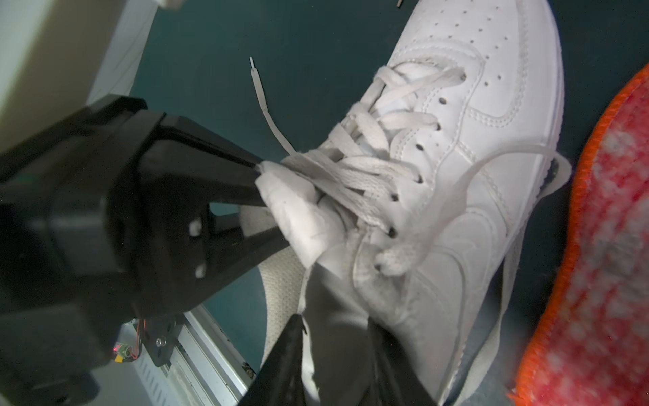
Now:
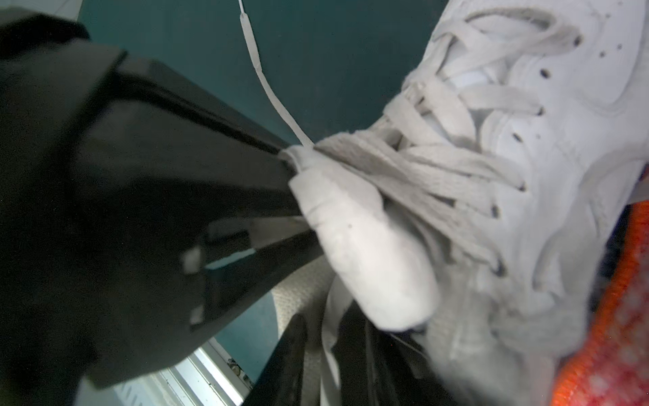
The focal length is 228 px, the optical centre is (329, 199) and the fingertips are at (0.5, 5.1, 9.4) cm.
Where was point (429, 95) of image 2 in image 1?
[359, 123]
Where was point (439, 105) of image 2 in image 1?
[365, 128]
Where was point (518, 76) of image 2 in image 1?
[421, 105]
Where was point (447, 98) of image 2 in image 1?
[370, 124]
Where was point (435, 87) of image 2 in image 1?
[363, 117]
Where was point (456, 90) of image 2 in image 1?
[377, 117]
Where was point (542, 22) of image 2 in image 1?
[441, 65]
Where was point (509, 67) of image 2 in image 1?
[417, 98]
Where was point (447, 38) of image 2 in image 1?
[378, 81]
